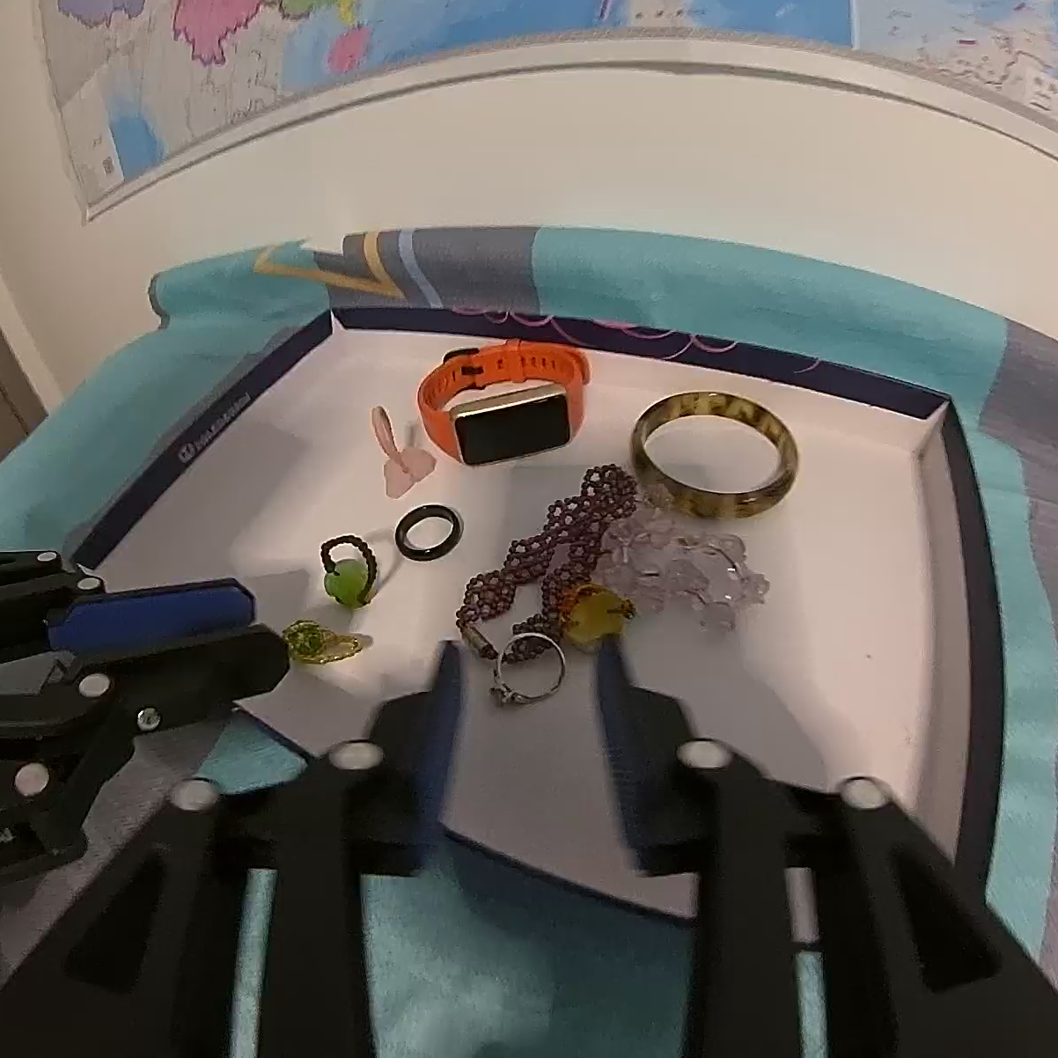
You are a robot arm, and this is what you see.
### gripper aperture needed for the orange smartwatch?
About 6.1 centimeters

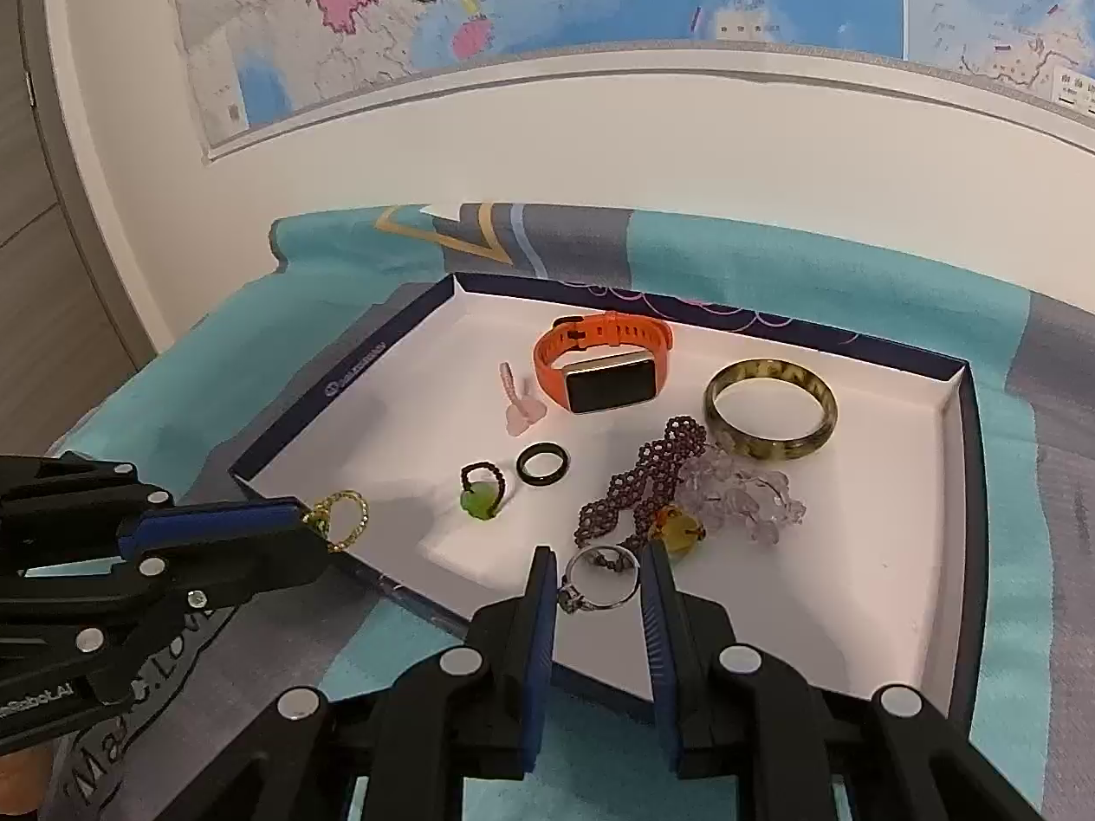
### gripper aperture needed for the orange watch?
About 6.2 centimeters

